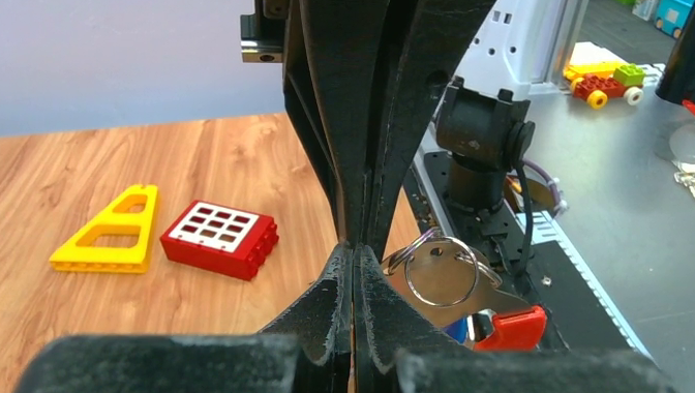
Input: Verify: the spot at (x=674, y=234) has smaller depth from the camera than the spot at (x=188, y=17).
1: No
2: Yes
Output: 2
Input: the spot at (x=414, y=214) or the spot at (x=418, y=107) nearer to camera
1: the spot at (x=414, y=214)
2: the spot at (x=418, y=107)
Output: 2
Input: The spot at (x=533, y=159) or the spot at (x=328, y=272): which one is nearer the camera?
1: the spot at (x=328, y=272)
2: the spot at (x=533, y=159)
Output: 1
Input: What's the depth to the spot at (x=591, y=72)?
1: 71.6 centimetres
2: 132.6 centimetres
Output: 1
Input: Measure how far the spot at (x=591, y=72) and the spot at (x=674, y=234) are from each other.
1: 16.1 centimetres
2: 34.5 centimetres
Output: 2
Input: Estimate the true distance between the spot at (x=414, y=214) and the spot at (x=188, y=17).
1: 43.8 centimetres
2: 20.9 centimetres
3: 4.7 centimetres
4: 9.9 centimetres
Output: 1
